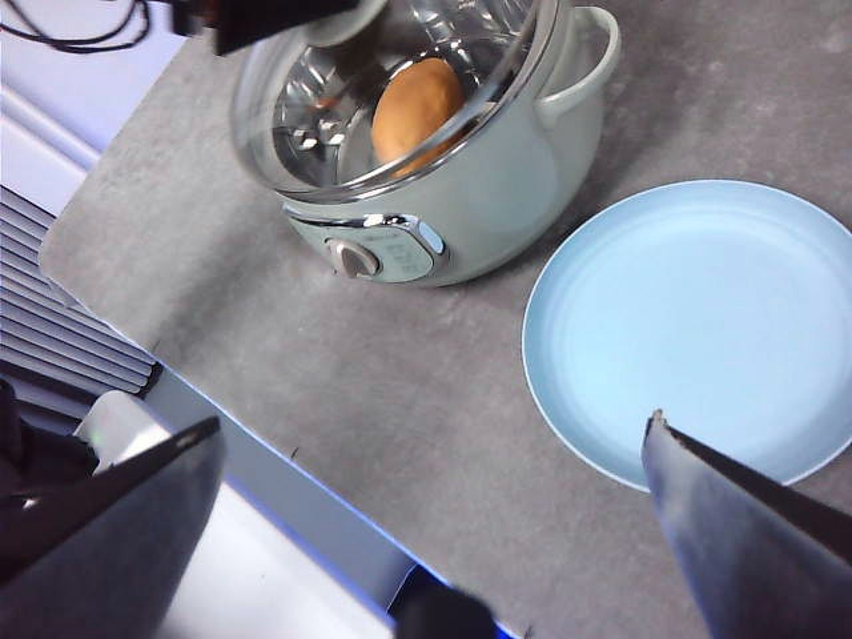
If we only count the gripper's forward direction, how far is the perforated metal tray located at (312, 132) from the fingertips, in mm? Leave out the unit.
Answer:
377
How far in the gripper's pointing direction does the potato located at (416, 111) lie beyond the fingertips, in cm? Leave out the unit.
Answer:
32.5
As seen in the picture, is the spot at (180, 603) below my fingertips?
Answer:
yep
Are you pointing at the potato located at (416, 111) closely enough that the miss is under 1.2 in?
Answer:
nope
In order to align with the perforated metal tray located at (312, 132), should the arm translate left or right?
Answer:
left
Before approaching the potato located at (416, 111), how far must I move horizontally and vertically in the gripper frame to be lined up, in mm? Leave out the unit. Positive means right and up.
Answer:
-14, 55
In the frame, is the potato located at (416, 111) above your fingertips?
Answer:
yep
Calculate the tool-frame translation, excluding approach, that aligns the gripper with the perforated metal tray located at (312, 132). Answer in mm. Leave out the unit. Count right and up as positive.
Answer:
-97, 37
